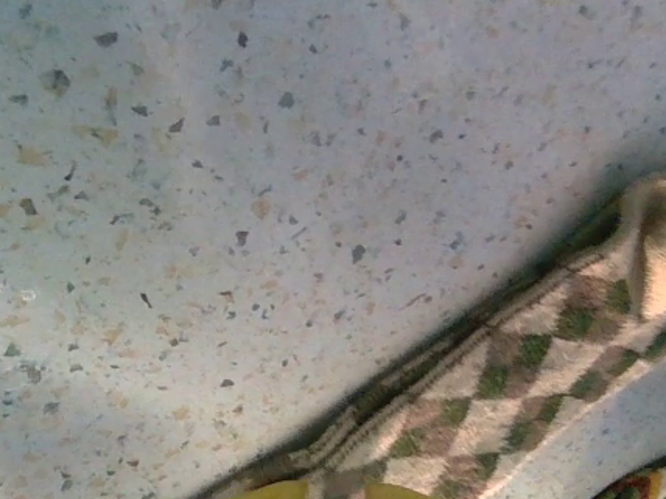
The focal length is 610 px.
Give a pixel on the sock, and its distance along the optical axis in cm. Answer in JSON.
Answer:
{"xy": [500, 370], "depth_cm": 16.2}

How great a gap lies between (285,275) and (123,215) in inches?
1.41

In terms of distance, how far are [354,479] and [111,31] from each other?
11.8 centimetres

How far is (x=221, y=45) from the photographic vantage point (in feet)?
0.311

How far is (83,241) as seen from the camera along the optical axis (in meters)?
0.099

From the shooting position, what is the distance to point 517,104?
13.1 centimetres

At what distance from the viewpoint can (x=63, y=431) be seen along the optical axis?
0.115 m

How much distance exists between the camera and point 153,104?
94 millimetres

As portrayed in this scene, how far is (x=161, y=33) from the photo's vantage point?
9.0 centimetres

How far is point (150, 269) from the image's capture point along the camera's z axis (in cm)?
10.7

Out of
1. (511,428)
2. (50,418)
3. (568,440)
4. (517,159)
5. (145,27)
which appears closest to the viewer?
(145,27)

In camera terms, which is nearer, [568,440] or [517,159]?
[517,159]

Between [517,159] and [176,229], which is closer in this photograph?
[176,229]

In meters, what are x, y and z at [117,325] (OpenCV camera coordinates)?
(-0.039, 0.014, 0.110)

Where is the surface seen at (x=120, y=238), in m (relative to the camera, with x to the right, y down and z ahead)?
(-0.036, -0.002, 0.102)

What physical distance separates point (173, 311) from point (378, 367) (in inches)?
2.37

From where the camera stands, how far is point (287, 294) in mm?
126

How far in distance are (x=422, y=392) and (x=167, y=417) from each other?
0.064 m
